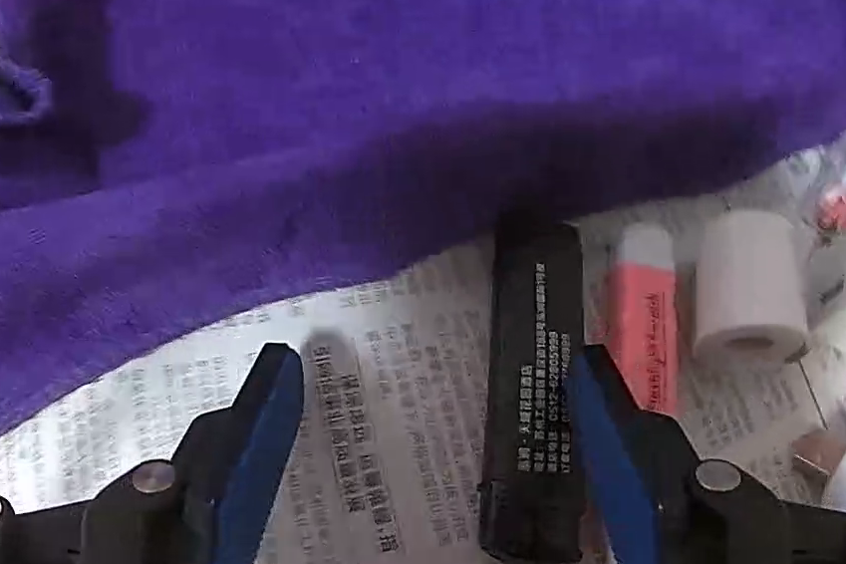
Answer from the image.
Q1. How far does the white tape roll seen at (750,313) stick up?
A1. 0.027m

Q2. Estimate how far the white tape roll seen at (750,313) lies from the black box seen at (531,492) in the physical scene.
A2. 0.062m

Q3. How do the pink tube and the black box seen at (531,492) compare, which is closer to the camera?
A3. the black box

